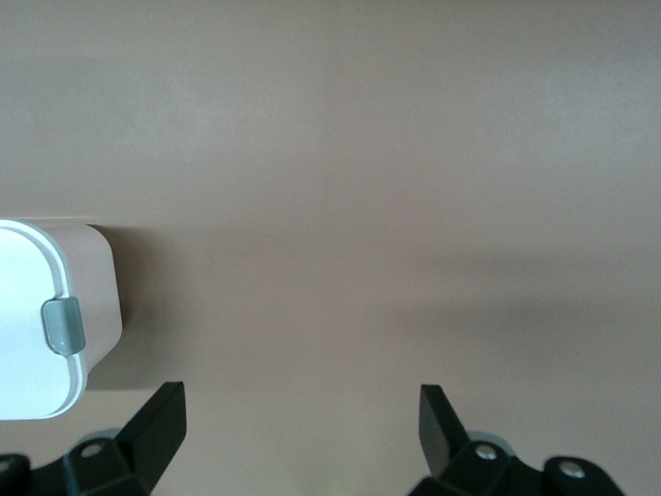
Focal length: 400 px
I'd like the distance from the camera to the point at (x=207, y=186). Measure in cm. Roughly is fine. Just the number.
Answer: 56
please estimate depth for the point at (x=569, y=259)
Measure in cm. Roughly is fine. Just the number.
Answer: 56
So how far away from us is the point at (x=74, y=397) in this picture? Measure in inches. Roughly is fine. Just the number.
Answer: 18
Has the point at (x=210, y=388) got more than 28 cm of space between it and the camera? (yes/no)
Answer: yes
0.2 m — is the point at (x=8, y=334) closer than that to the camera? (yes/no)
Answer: no
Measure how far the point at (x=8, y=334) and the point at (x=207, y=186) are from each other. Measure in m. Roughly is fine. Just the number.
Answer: 0.29
